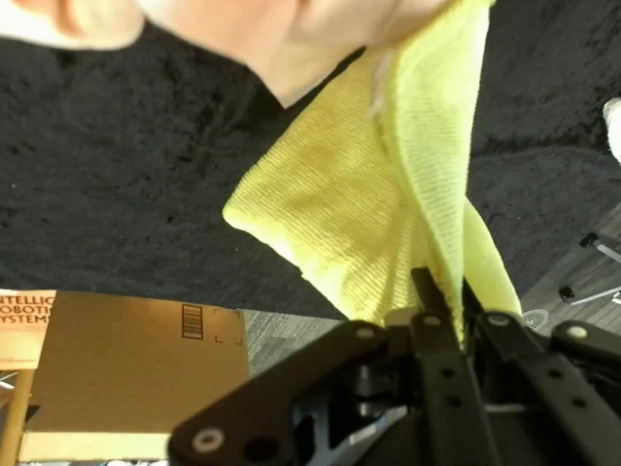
Depth of the spot at pixel column 17, row 123 from the viewer, in centimetres? Leave out the unit.

29.4

what is distance between the spot at pixel column 543, row 345 and the spot at pixel column 89, row 70
In centimetres, please. Leave out the unit.

27.1

Need the closer of the spot at pixel column 543, row 345 and the spot at pixel column 89, row 70 to the camera.

spot at pixel column 543, row 345

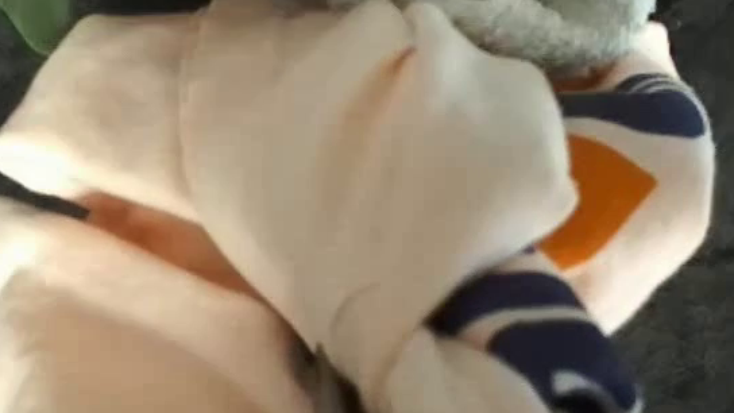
Depth of the spot at pixel column 545, row 323 from the viewer, in centimetres? Leave out the unit.

13.0

what is distance between the spot at pixel column 431, row 300 and the spot at pixel column 165, row 239
In centimetres, please. Leave out the unit.

5.6

Need the closer of the spot at pixel column 165, row 239 and the spot at pixel column 507, row 274 to the camera.

spot at pixel column 507, row 274

